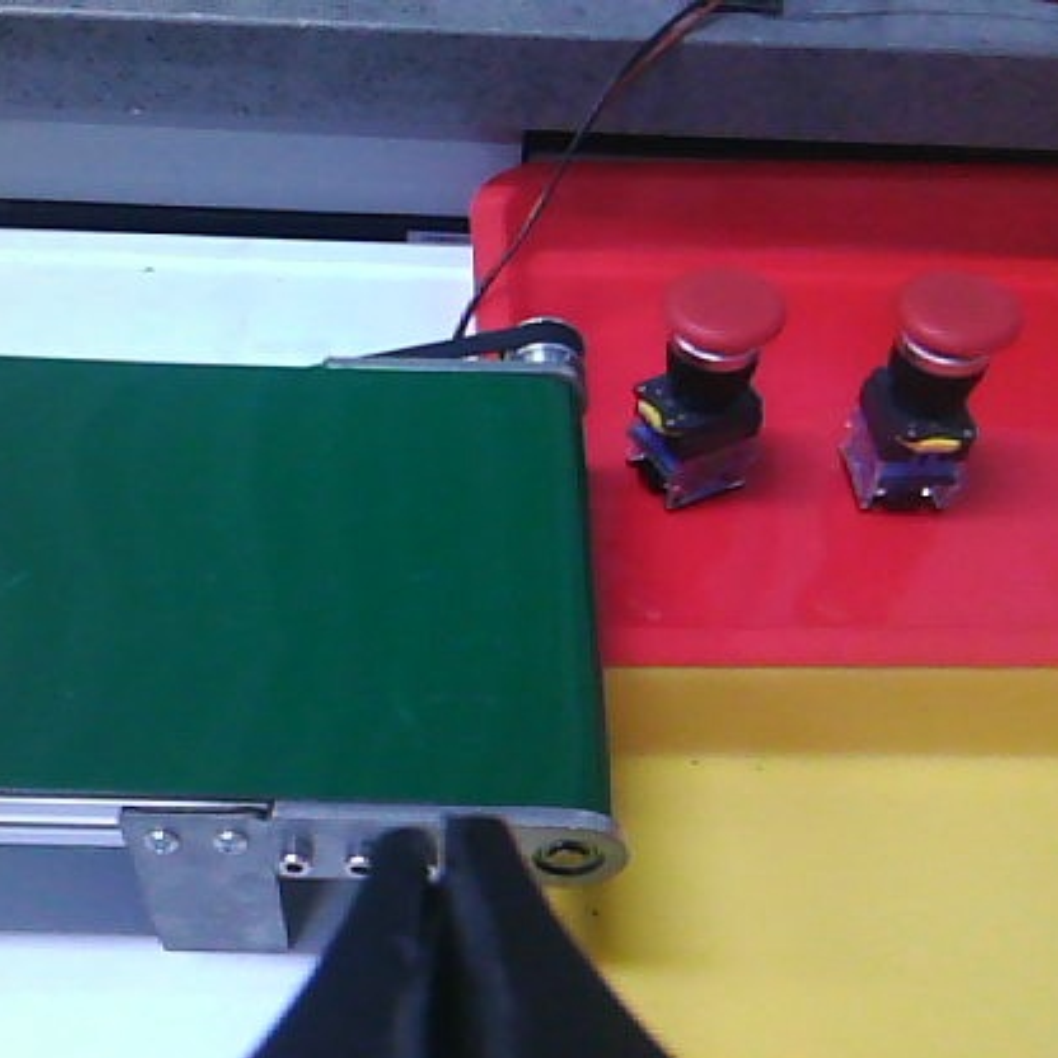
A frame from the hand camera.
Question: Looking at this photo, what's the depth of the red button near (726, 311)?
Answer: 38.1 centimetres

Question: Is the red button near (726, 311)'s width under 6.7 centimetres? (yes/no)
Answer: Yes

